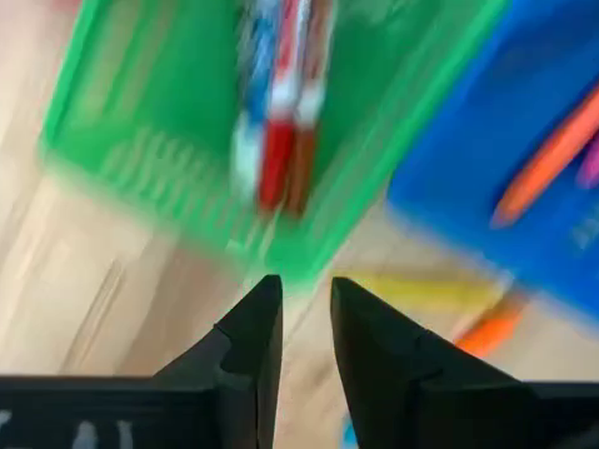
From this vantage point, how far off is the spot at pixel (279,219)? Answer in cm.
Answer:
Relative to the camera, the spot at pixel (279,219) sits at a depth of 18.2cm.
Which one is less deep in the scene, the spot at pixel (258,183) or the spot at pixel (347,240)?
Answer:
Of the spot at pixel (258,183) and the spot at pixel (347,240), the lower depth value goes to the spot at pixel (258,183).
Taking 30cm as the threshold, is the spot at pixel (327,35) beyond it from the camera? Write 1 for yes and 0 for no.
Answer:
0
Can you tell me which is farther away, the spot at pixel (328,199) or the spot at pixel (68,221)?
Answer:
Comparing how far the spot at pixel (328,199) and the spot at pixel (68,221) are from the camera, the farther is the spot at pixel (68,221).
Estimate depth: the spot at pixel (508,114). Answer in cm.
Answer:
Looking through the camera, the spot at pixel (508,114) is about 19.0cm away.
